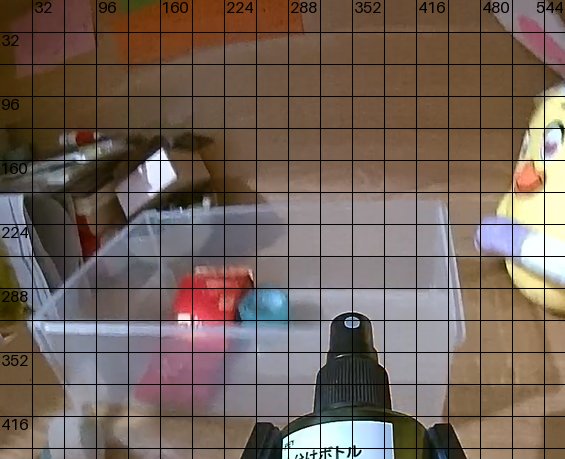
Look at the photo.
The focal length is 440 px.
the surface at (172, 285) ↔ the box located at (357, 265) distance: 17.1 centimeters
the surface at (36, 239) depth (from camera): 36.9 centimeters
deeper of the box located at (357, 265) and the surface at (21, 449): The box located at (357, 265)
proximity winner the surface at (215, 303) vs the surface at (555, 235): The surface at (555, 235)
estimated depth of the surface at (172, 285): 39.6 centimeters
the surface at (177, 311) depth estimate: 32.9 centimeters
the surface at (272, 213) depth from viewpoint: 34.6 centimeters
